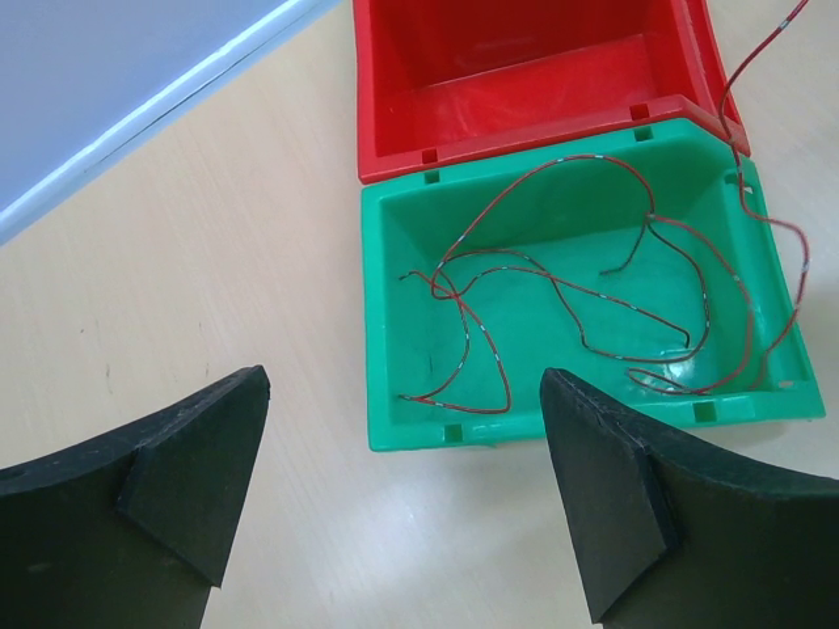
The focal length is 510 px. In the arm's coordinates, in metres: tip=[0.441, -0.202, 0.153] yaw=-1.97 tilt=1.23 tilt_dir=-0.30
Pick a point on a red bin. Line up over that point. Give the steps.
Red bin: at (467, 79)
Where the gripper would land: (481, 430)
Gap right in the picture ≈ 0.003 m
Gap up in the picture ≈ 0.216 m
Picture right, in the arm's axes = (cos(yaw), sin(yaw)) = (cos(-1.97), sin(-1.97)) = (-0.389, -0.921)
Picture up, in the arm's axes = (-sin(yaw), cos(yaw)) = (0.921, -0.389)
Move = gap right × picture right + gap up × picture up = 0.003 × (-0.389, -0.921) + 0.216 × (0.921, -0.389) = (0.198, -0.087) m
Goal = tip + move = (0.441, -0.202) + (0.198, -0.087) = (0.639, -0.289) m
Distance to move = √(0.198² + (-0.087)²) = 0.216 m
Already lined up (within 0.02 m)? 0.216 ≥ 0.02, so no
